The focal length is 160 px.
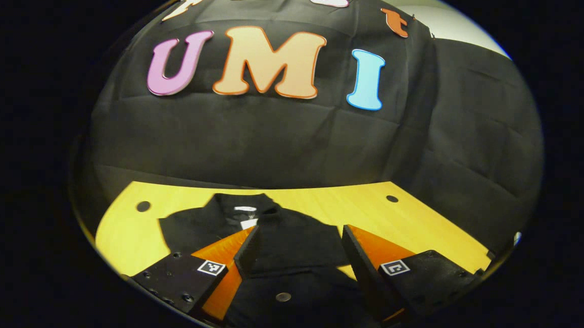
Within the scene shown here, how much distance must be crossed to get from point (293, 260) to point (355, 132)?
0.52 metres

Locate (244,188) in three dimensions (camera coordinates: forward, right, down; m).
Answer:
(0.575, -0.177, 0.104)

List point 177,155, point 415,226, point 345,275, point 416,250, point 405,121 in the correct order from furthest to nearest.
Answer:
point 405,121 → point 177,155 → point 415,226 → point 416,250 → point 345,275

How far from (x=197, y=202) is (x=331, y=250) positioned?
14.20 inches

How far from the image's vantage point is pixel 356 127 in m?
0.55

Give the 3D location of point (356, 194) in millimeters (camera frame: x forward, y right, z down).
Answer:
(527, 227, 125)

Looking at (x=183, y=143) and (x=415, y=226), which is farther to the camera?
(x=183, y=143)

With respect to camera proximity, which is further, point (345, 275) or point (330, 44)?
point (330, 44)

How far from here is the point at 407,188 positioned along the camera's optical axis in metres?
0.65

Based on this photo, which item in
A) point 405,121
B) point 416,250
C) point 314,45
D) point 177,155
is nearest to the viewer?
point 416,250

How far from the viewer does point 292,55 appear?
0.41 m

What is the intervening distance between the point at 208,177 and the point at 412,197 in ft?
2.57

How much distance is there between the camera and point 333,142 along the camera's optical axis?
56.4cm

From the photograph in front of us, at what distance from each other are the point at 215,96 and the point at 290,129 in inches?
11.23

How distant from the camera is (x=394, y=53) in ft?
1.39

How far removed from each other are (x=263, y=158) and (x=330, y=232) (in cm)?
34.9

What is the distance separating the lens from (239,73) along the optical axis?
0.41 m

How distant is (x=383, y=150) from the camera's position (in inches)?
23.40

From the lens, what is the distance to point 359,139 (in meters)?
0.57

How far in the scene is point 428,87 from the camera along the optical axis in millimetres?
478

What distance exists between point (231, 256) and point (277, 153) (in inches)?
18.85

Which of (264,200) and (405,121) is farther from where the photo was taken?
(405,121)

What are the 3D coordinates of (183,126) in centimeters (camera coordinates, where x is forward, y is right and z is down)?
(44.8, -37.7, -14.0)
